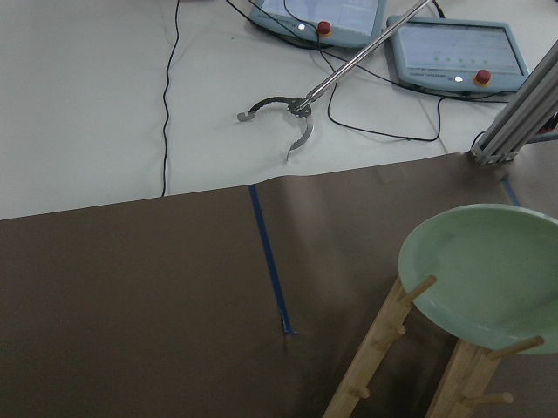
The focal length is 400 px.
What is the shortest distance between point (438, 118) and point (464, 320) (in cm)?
52.1

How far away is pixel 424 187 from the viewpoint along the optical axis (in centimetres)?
63.1

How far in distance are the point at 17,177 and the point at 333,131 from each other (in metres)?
0.589

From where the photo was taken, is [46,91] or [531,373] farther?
[46,91]

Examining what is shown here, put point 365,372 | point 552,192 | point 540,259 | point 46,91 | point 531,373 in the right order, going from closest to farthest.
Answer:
point 540,259, point 365,372, point 531,373, point 552,192, point 46,91

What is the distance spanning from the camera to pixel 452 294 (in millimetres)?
457

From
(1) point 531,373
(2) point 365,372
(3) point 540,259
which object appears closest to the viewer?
(3) point 540,259

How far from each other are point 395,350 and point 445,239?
0.564 ft

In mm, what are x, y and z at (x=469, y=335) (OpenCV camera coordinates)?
(213, 140, 452)

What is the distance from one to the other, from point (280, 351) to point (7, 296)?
1.149ft

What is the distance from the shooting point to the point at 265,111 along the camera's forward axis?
2.706 ft

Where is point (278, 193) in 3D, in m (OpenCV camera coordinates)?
(-0.001, -0.025, 0.606)

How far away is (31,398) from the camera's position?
457 millimetres

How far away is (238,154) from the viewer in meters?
0.768

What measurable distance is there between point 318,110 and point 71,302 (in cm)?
57.6

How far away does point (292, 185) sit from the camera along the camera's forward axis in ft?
2.012

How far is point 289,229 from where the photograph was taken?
58.1cm

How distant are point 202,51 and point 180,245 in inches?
20.78

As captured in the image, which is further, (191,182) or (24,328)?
(191,182)

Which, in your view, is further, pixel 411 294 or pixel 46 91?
pixel 46 91

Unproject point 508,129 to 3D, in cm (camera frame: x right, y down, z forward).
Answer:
(33.7, -12.0, 59.3)

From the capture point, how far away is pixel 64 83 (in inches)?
32.53

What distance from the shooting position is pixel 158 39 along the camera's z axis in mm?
907
